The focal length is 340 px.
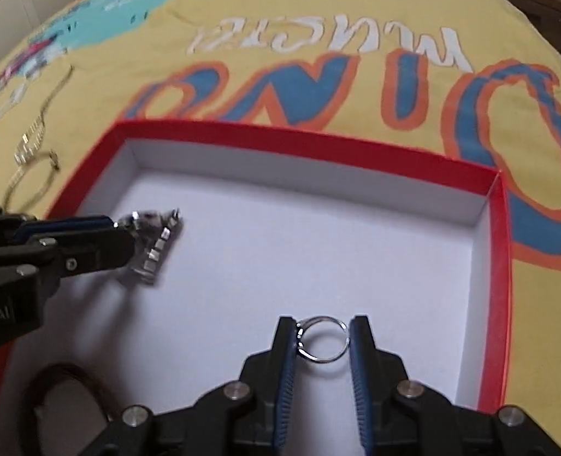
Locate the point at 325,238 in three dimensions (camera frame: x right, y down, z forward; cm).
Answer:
(2.1, 0.5, 15.4)

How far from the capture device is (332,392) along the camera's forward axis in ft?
0.380

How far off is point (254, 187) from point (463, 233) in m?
0.108

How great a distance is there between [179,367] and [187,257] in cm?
5.3

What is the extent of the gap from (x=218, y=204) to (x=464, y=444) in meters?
0.153

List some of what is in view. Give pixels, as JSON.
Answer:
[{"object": "dark bangle", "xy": [61, 396]}, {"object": "small silver ring", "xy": [323, 344]}]

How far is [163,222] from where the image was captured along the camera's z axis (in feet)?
0.549

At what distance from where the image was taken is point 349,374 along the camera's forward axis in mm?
119

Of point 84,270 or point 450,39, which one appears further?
point 450,39

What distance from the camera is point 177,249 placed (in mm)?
163

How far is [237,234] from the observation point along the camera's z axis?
16.3 cm

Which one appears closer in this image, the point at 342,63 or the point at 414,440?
the point at 414,440

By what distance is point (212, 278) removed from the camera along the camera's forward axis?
15.1 cm

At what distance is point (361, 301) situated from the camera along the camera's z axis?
0.133 meters

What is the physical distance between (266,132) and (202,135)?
1.43 inches

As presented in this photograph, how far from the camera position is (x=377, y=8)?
13.13 inches

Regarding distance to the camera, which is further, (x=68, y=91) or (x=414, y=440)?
(x=68, y=91)

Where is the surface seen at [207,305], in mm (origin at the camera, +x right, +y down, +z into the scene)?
(-33, 34, 144)
